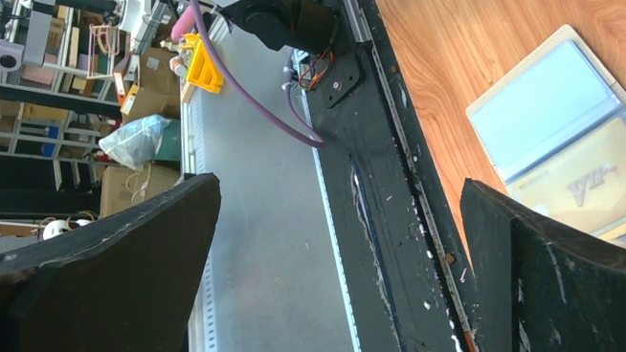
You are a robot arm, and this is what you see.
jaw tip to the tan credit card at (604, 179) distance (centimetres): 20
lateral correction for the card holder at (585, 147): right
fingers to the card holder at (585, 147) forward along the gripper's axis (centimetres): 9
